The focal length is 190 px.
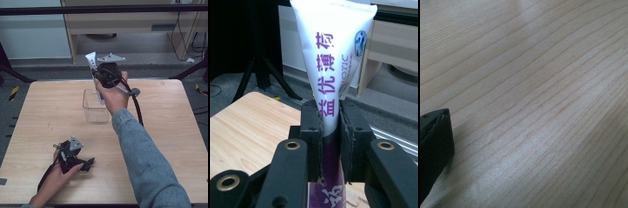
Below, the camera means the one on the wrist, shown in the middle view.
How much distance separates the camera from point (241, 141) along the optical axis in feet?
1.35

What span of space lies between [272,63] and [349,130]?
149.3 cm

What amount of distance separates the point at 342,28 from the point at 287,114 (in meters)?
0.41

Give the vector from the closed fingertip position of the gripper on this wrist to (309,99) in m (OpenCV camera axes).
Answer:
(-0.046, -0.045, 1.408)

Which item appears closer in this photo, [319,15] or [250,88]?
[319,15]

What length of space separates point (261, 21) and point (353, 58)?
1.44m

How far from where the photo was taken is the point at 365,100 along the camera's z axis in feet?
4.89

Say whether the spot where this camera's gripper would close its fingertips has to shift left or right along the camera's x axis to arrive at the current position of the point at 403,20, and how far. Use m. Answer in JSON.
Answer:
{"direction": "right", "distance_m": 0.392}

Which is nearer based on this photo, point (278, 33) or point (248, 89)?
point (278, 33)

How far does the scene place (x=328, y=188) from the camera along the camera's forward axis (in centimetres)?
9.9

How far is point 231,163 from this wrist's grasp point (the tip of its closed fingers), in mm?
328

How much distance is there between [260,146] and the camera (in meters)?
0.40

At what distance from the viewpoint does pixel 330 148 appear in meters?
0.09

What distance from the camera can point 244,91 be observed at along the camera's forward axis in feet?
4.86

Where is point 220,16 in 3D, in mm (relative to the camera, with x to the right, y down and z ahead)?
(-681, -637, 1357)

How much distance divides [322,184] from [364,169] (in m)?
0.03

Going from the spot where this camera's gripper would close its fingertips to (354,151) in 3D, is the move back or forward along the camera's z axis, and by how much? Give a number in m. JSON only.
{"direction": "back", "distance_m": 0.036}

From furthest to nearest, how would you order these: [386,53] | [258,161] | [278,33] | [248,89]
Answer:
1. [248,89]
2. [278,33]
3. [386,53]
4. [258,161]

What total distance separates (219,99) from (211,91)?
0.522ft

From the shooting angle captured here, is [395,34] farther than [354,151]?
Yes

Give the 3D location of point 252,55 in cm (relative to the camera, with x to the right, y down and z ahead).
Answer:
(-46.9, -37.6, 143.6)

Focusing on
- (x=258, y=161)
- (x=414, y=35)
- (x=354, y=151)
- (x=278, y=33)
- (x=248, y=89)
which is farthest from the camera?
(x=248, y=89)

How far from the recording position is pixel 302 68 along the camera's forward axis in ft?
5.58

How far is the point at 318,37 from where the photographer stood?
0.08 meters

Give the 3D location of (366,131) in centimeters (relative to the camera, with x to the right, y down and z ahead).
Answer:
(2.1, 1.1, 7.5)

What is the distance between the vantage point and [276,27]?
143.9cm

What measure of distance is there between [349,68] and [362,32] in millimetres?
17
